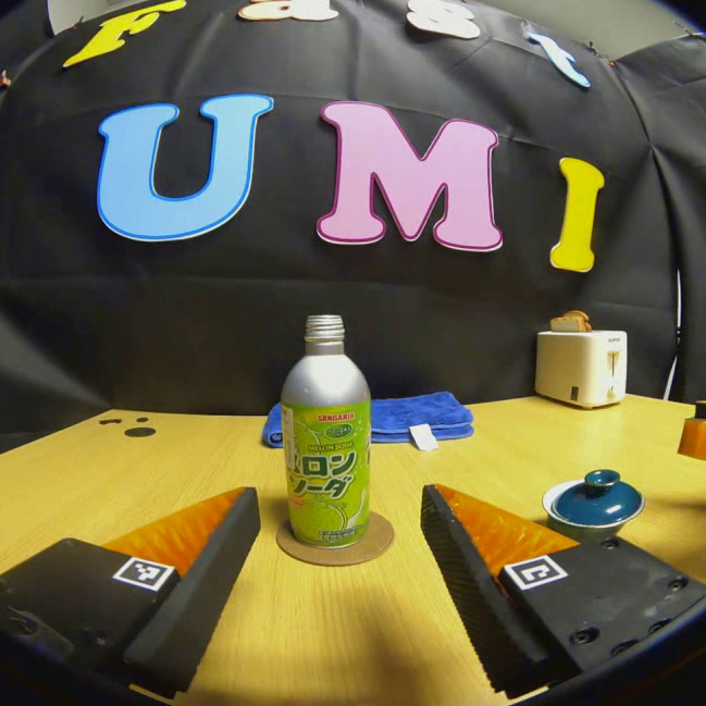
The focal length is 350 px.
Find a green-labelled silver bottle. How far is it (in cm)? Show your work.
Location: (325, 445)
Opposite edges: (282, 431), (370, 431)
Size in pixels = 370 - 282 = 88 px
Real size ≈ 5.7 cm
Depth = focal length * real size / size in pixels = 350 * 5.7 / 88 = 22.7 cm
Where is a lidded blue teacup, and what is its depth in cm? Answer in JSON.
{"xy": [593, 500], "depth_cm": 15.3}
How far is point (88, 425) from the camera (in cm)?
47.5
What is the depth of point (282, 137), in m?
0.493
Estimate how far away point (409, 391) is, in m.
0.636
